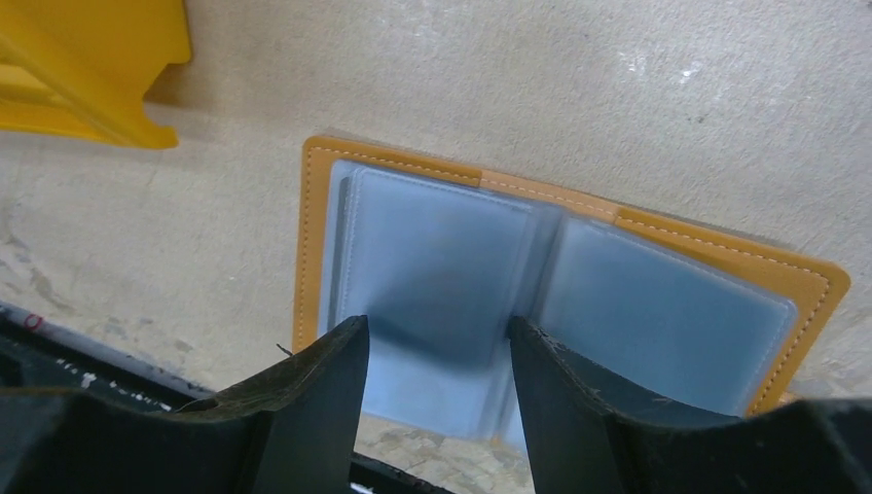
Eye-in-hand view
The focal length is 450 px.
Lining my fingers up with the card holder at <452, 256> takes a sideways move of 0.5 centimetres to the right.
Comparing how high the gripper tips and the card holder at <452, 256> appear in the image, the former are lower.
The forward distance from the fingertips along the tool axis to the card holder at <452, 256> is 1.4 centimetres.
